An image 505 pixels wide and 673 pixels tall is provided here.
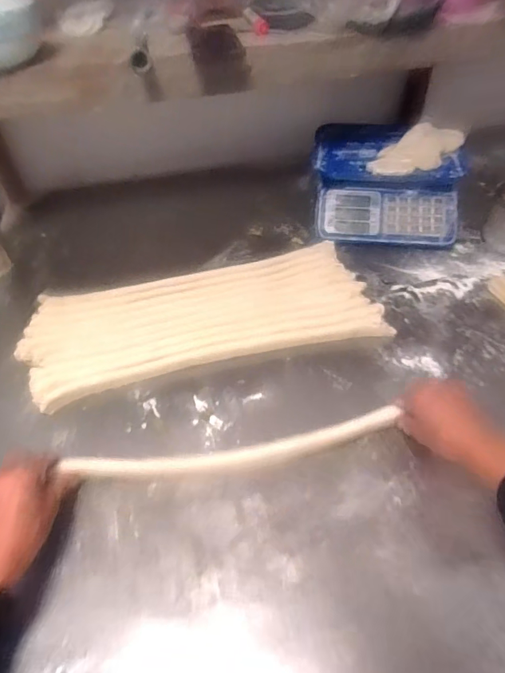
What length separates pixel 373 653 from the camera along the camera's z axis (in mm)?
423

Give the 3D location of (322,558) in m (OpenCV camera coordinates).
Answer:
(0.077, 0.245, 0.480)

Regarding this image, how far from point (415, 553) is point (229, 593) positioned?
0.678ft

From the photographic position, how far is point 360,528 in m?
0.50

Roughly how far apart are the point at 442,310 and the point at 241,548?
1.670ft

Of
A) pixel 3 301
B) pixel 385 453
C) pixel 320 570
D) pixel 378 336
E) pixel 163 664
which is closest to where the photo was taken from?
pixel 163 664

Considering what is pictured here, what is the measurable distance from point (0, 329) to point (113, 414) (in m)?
0.30

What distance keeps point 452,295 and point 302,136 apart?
0.60 m

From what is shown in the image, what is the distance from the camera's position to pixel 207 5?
797 mm

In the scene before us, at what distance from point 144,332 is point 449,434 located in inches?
18.74

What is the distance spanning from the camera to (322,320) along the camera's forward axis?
2.346 feet

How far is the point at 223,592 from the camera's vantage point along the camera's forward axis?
0.46 meters

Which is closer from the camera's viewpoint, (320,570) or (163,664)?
(163,664)

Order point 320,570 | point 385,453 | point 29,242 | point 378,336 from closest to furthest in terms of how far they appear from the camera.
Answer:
point 320,570 → point 385,453 → point 378,336 → point 29,242

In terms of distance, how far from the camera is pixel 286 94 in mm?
1070

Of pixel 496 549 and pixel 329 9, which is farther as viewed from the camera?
pixel 329 9

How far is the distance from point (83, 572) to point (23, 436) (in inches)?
8.02

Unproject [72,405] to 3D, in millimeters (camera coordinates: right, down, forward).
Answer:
(-258, 99, 625)

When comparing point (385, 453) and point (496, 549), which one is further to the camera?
point (385, 453)

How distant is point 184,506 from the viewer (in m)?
0.53

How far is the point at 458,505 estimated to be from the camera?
1.700ft

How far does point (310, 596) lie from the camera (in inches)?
17.94

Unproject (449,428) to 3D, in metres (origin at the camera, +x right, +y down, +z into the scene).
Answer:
(0.205, 0.096, 0.455)
